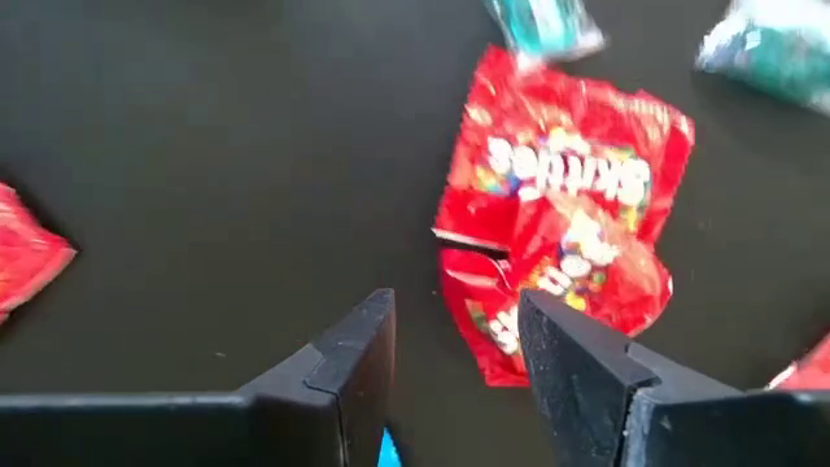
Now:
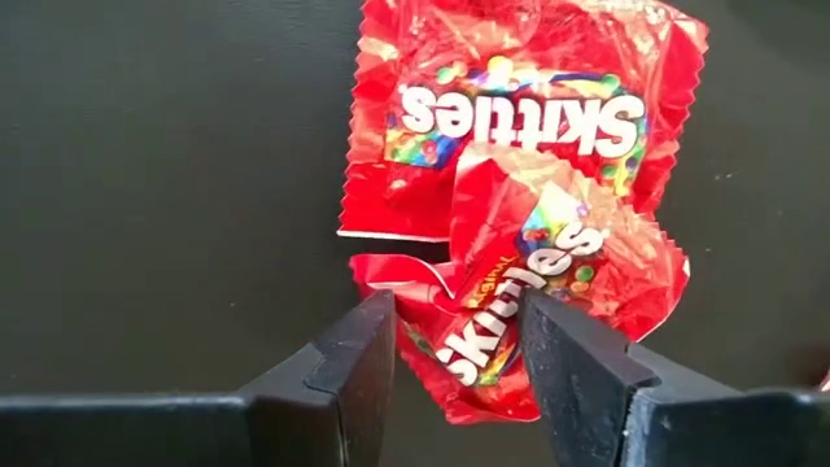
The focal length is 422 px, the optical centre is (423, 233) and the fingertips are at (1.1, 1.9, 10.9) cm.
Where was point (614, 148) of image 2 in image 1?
[629, 197]
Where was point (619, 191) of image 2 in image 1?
[630, 226]
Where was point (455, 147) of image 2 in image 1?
[522, 184]
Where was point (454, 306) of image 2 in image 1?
[508, 290]
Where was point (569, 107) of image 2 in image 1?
[601, 165]
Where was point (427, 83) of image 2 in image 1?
[508, 140]
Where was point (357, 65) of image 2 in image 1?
[460, 123]
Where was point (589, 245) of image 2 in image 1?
[604, 259]
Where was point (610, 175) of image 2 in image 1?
[624, 215]
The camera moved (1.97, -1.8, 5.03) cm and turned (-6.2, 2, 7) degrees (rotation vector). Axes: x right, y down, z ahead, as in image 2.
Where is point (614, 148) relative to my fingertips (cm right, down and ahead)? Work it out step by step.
Match in image 1: (629, 197)
Lens distortion: small
Corrected for the turn = (629, 197) rotated by (6.2, -2, -7) degrees = (606, 127)
Disparity in y = 127 − 148 = -21 px
Pixels from centre = 127 − 233 = -106 px
Depth = (focal length × move down − pixels from centre × move ahead) ÷ disparity = (422 × (-1.8) − (-106) × 5.03) ÷ (-21) = (-759.6 − (-533.18)) ÷ (-21) = -226.42 ÷ (-21) = 10.8 cm
Right of the camera = (x − centre x) × depth ÷ focal length = (614 − 423) × 10.8 ÷ 422 = 4.9 cm
Down from the camera = (y − centre y) × depth ÷ focal length = (148 − 233) × 10.8 ÷ 422 = -2.2 cm
Offset = (right, down, depth) − fingertips = (4.9, -2.2, 10.8) − (1.1, 1.9, 10.9) = (3.8, -4.1, -0.1) cm
Would closing now pinch that exact spot? no
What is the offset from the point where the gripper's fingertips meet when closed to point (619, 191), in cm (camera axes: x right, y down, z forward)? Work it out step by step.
Match in image 1: (630, 226)
Lens distortion: small
Corrected for the turn = (630, 226) rotated by (6.2, -2, -7) degrees = (609, 156)
Disparity in y = 156 − 191 = -35 px
Pixels from centre = 156 − 233 = -77 px
Depth = (focal length × move down − pixels from centre × move ahead) ÷ disparity = (422 × (-1.8) − (-77) × 5.03) ÷ (-35) = (-759.6 − (-387.31)) ÷ (-35) = -372.29 ÷ (-35) = 10.6 cm
Right of the camera = (x − centre x) × depth ÷ focal length = (619 − 423) × 10.6 ÷ 422 = 4.9 cm
Down from the camera = (y − centre y) × depth ÷ focal length = (191 − 233) × 10.6 ÷ 422 = -1.1 cm
Offset = (right, down, depth) − fingertips = (4.9, -1.1, 10.6) − (1.1, 1.9, 10.9) = (3.8, -3.0, -0.3) cm
Would closing now pinch that exact spot? no
